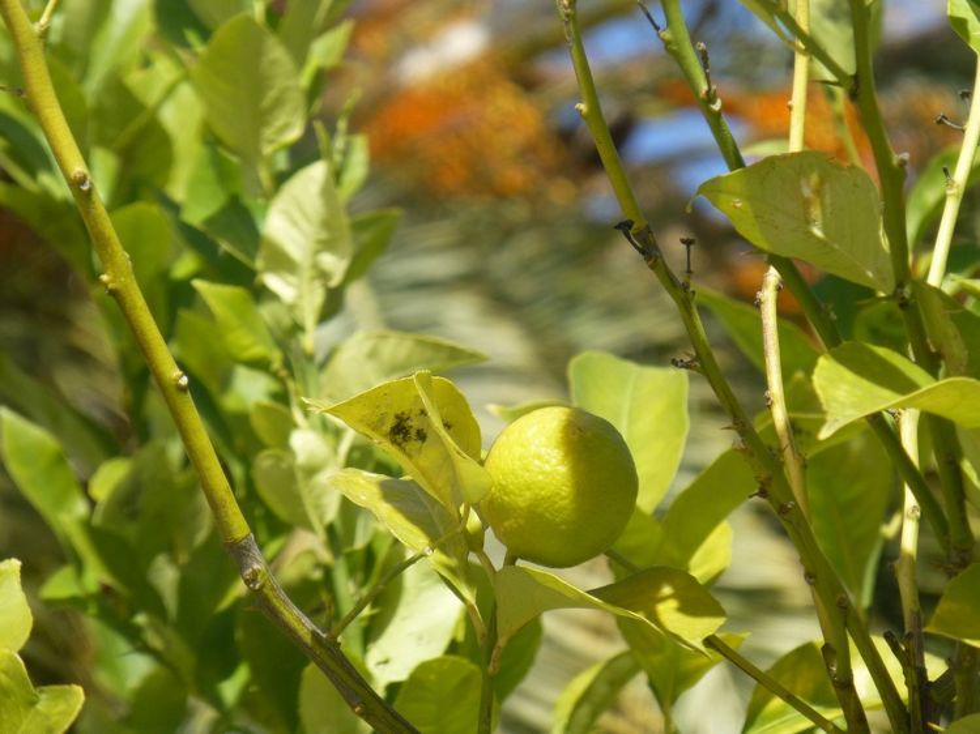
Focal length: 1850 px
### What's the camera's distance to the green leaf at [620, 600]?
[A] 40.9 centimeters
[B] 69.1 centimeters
B

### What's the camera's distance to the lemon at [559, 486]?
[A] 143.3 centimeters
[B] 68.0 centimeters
B

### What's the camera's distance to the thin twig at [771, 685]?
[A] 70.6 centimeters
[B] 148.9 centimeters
A

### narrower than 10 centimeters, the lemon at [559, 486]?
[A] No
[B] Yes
B

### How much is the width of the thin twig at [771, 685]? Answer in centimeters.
0.5 centimeters

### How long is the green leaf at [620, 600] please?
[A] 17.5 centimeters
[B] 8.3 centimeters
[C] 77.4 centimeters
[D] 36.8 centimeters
B

